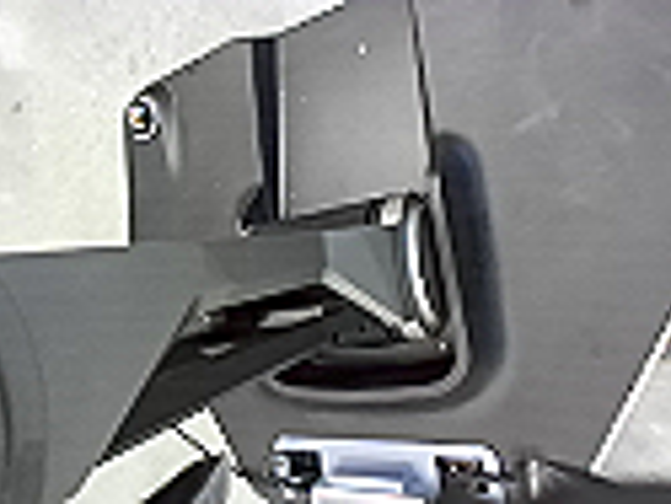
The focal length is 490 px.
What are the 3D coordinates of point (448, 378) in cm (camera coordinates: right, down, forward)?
(8.9, 10.1, 38.9)

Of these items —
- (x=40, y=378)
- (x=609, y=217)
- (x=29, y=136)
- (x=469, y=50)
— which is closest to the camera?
(x=40, y=378)

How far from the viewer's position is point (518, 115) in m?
0.403

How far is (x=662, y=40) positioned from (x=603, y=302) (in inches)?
7.75

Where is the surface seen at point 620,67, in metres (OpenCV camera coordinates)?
(0.214, -0.140, 0.374)

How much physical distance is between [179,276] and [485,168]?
0.992 ft

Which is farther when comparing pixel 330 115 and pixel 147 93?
pixel 147 93

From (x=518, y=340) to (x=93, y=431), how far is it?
32.6 centimetres

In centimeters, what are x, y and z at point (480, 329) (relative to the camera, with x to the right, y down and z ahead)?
(11.8, 6.4, 40.0)

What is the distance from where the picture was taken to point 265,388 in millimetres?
507

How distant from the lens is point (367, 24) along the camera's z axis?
533 mm

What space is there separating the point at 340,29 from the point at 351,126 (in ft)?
0.393

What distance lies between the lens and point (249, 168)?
0.540m

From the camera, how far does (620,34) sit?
375mm

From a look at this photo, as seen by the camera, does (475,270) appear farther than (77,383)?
Yes

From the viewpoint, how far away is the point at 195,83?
587 mm

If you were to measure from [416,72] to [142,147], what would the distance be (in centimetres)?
36.1

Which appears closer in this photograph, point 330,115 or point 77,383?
point 77,383

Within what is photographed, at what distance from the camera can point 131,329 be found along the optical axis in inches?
6.37

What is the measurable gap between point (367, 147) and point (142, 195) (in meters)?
0.307

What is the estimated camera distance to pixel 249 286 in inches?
8.76

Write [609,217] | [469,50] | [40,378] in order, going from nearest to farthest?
1. [40,378]
2. [609,217]
3. [469,50]

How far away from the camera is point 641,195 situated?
36.0cm
